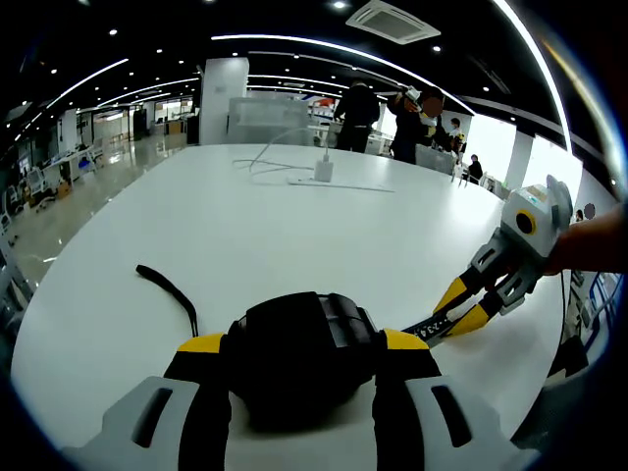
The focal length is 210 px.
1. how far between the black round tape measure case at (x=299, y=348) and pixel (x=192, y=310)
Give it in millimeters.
136 mm
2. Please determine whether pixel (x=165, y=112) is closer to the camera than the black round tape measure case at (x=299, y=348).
No
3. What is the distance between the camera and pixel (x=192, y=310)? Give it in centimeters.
16 cm
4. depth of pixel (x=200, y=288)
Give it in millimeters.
195 mm
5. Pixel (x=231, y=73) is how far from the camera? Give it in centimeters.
307 cm
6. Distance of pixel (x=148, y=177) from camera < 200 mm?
No
